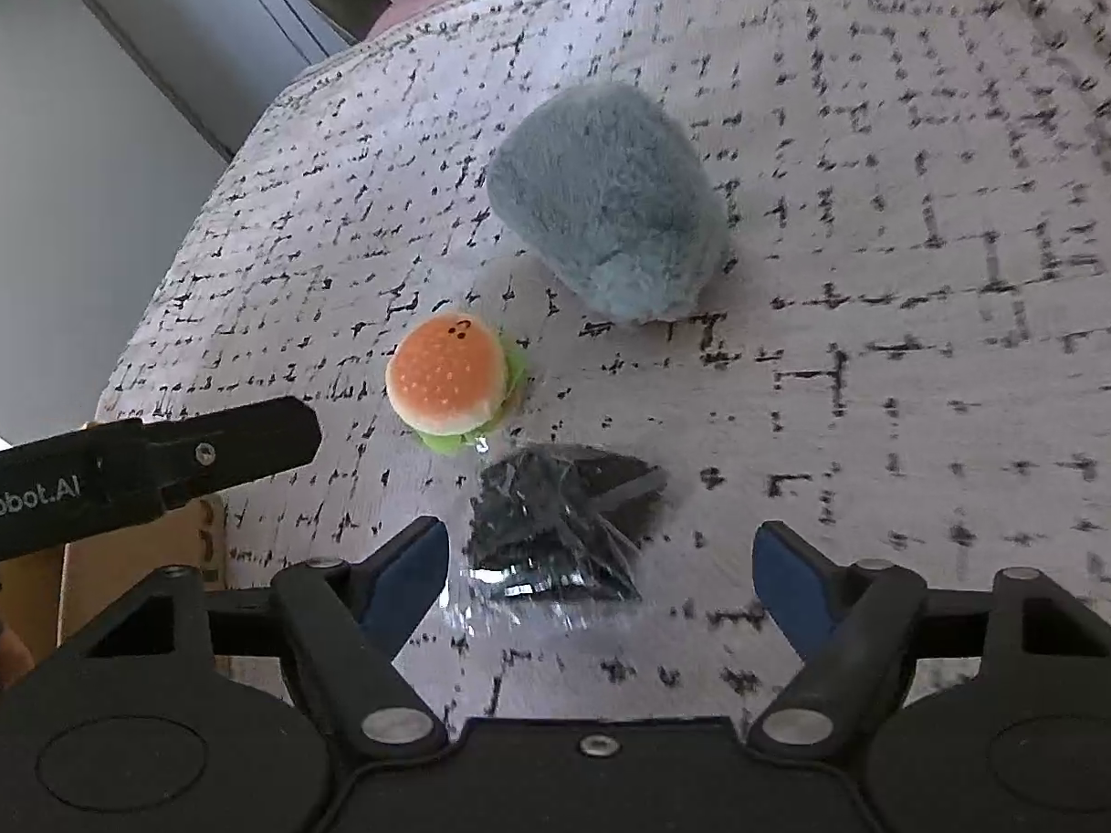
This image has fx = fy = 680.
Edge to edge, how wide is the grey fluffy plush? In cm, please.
Edge to edge, the grey fluffy plush spans 8.6 cm.
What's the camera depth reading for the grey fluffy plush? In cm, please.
From the lens, the grey fluffy plush is about 21.5 cm away.
